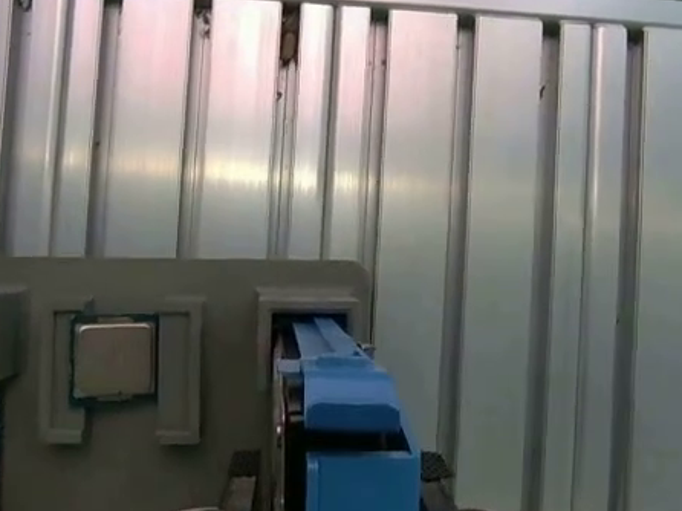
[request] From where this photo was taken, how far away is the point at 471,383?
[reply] 277 mm
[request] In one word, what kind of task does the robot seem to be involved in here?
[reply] Assembly
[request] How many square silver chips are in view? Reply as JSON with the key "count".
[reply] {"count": 1}
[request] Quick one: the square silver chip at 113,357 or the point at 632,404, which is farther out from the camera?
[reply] the point at 632,404
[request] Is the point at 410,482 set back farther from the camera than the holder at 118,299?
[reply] no
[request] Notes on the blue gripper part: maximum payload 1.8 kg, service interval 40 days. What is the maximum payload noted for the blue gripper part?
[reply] 1.8 kg
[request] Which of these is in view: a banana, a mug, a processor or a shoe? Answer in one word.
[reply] processor
